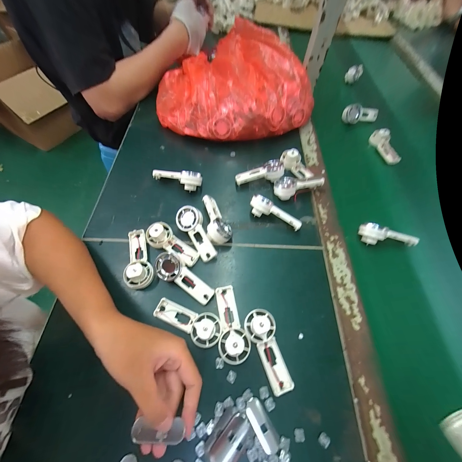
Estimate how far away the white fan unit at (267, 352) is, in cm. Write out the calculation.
Opposite edges: (253, 309), (289, 391)
Real size ≈ 11.2 cm
Apparent size = √((289 − 253)² + (391 − 309)²) = 90 px
Focal length ≈ 210 px
Distance from the camera = focal length × real size / apparent size = 210 × 11.2 / 90 = 26.1 cm
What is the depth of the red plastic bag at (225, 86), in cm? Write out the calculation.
Opposite edges: (156, 97), (313, 97)
Real size ≈ 36.4 cm
Apparent size = 313 − 156 = 157 px
Distance from the camera = focal length × real size / apparent size = 210 × 36.4 / 157 = 48.7 cm
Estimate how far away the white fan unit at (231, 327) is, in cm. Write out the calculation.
Opposite edges: (231, 285), (235, 365)
Real size ≈ 10.5 cm
Apparent size = √((235 − 231)² + (365 − 285)²) = 80 px
Distance from the camera = focal length × real size / apparent size = 210 × 10.5 / 80 = 27.6 cm
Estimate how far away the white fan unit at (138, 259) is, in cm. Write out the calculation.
Opposite edges: (138, 229), (138, 289)
Real size ≈ 9.1 cm
Apparent size = 289 − 229 = 60 px
Distance from the camera = focal length × real size / apparent size = 210 × 9.1 / 60 = 31.9 cm
